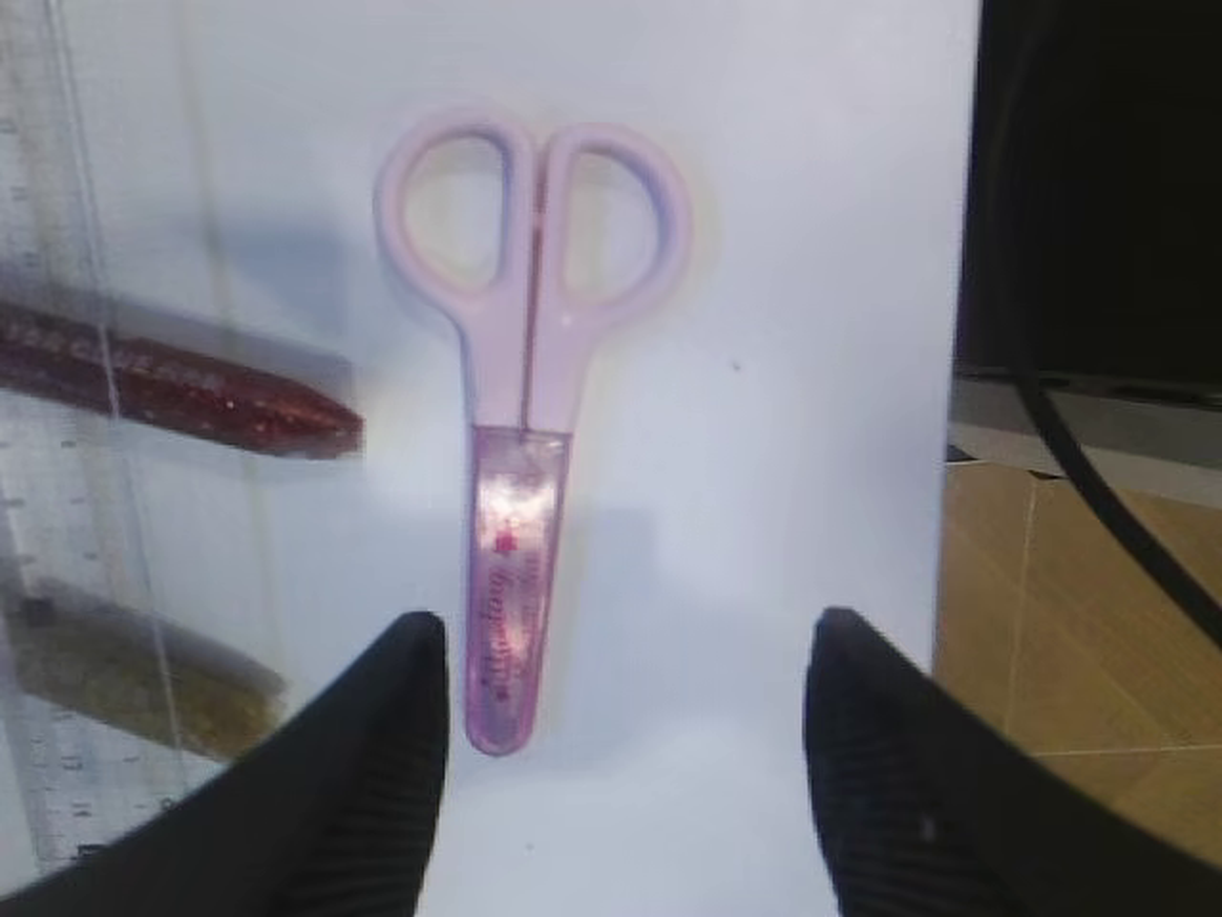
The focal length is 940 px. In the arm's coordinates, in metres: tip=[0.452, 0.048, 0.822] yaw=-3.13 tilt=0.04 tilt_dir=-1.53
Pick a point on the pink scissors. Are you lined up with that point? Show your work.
Pink scissors: pixel (522, 499)
Spot straight below the gripper: (625, 489)
Error right in the image ≈ -0.019 m
Error up in the image ≈ 0.001 m
Image right, in the arm's axes = (cos(yaw), sin(yaw)) = (cos(-3.13), sin(-3.13)) = (-1.000, -0.012)
Image up, in the arm's axes = (-sin(yaw), cos(yaw)) = (0.012, -1.000)
Move = error right * image right + error up * image up = -0.019 * (-1.000, -0.012) + 0.001 * (0.012, -1.000) = (0.019, -0.001) m
New position = tip + move = (0.452, 0.048) + (0.019, -0.001) = (0.471, 0.047) m
Length of the move = sqrt(0.019^2 + (-0.001)^2) = 0.019 m
Lined up (within 0.02 m)? 0.019 < 0.02, so yes
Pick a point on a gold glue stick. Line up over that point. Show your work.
Gold glue stick: pixel (134, 669)
Spot straight below the gripper: (625, 489)
Error right in the image ≈ -0.089 m
Error up in the image ≈ -0.030 m
Image right, in the arm's axes = (cos(yaw), sin(yaw)) = (cos(-3.13), sin(-3.13)) = (-1.000, -0.012)
Image up, in the arm's axes = (-sin(yaw), cos(yaw)) = (0.012, -1.000)
Move = error right * image right + error up * image up = -0.089 * (-1.000, -0.012) + (-0.030) * (0.012, -1.000) = (0.089, 0.031) m
New position = tip + move = (0.452, 0.048) + (0.089, 0.031) = (0.541, 0.079) m
Length of the move = sqrt(0.089^2 + 0.031^2) = 0.094 m
Already lined up (within 0.02 m)? 0.094 >= 0.02, so no
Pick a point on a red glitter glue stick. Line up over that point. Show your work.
Red glitter glue stick: pixel (184, 375)
Spot straight below the gripper: (625, 489)
Error right in the image ≈ -0.074 m
Error up in the image ≈ 0.026 m
Image right, in the arm's axes = (cos(yaw), sin(yaw)) = (cos(-3.13), sin(-3.13)) = (-1.000, -0.012)
Image up, in the arm's axes = (-sin(yaw), cos(yaw)) = (0.012, -1.000)
Move = error right * image right + error up * image up = -0.074 * (-1.000, -0.012) + 0.026 * (0.012, -1.000) = (0.074, -0.025) m
New position = tip + move = (0.452, 0.048) + (0.074, -0.025) = (0.526, 0.023) m
Length of the move = sqrt(0.074^2 + (-0.025)^2) = 0.078 m
Already lined up (within 0.02 m)? 0.078 >= 0.02, so no
